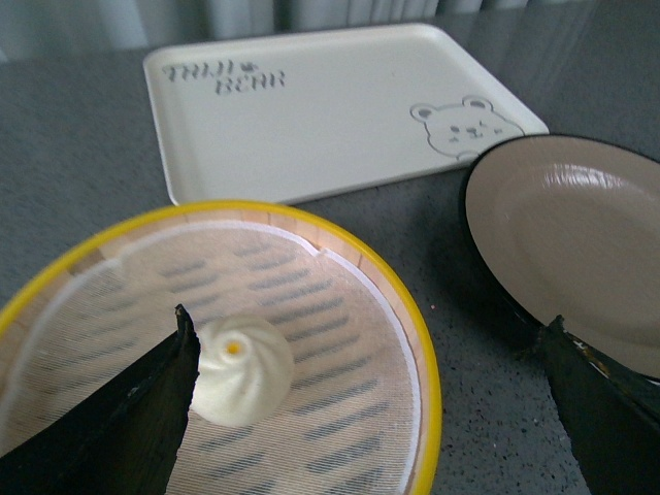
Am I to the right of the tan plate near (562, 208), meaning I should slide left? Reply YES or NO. NO
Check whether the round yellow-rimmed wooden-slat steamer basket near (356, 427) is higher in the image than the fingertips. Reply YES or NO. NO.
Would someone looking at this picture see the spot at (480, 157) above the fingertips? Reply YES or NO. YES.
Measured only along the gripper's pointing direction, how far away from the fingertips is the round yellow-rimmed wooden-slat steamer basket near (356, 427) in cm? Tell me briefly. 6.1cm more.
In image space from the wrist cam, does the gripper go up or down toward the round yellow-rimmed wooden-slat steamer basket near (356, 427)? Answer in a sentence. Move down in the image.
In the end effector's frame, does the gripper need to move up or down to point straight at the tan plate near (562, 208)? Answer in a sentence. Go down.
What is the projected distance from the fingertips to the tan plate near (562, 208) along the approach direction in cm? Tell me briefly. Still 22.7cm.
